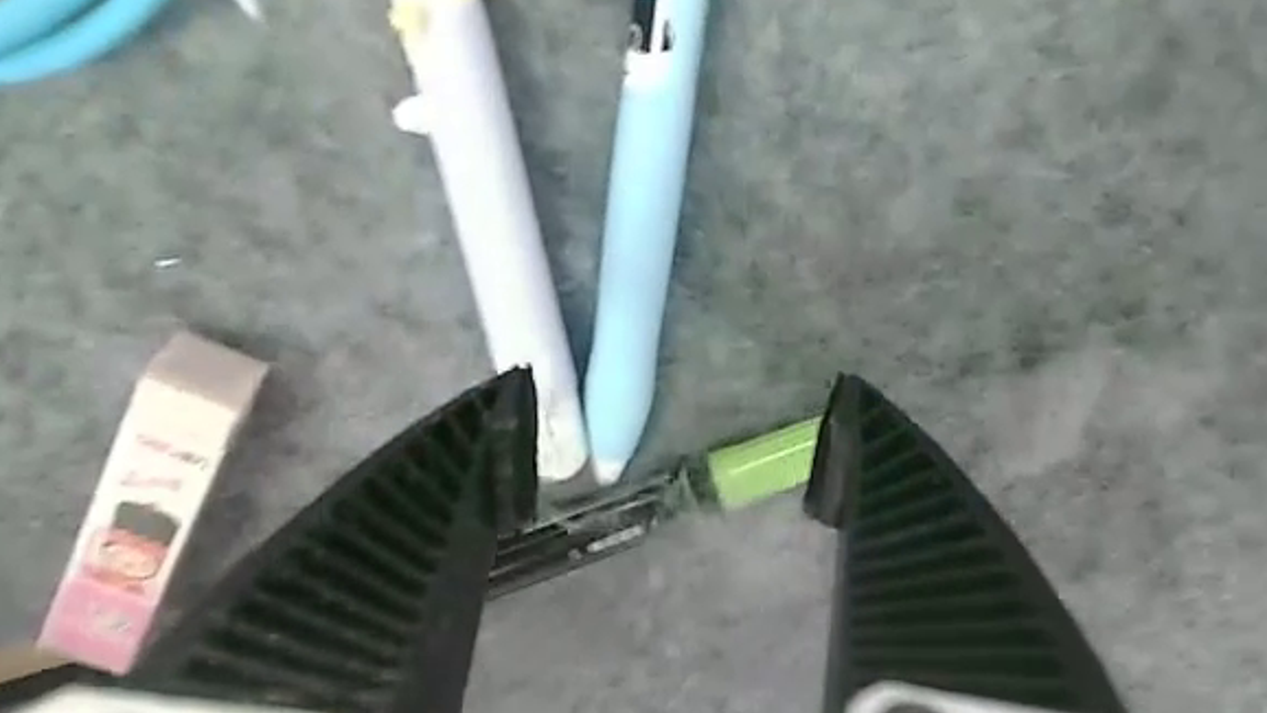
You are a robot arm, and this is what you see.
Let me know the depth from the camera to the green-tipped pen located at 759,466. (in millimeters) 169 mm.
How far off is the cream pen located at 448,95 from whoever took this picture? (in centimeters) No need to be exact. 14 cm.
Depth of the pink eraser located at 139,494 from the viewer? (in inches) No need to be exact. 6 in.
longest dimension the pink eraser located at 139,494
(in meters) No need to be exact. 0.06 m.
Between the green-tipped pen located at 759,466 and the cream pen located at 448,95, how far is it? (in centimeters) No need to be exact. 8 cm.
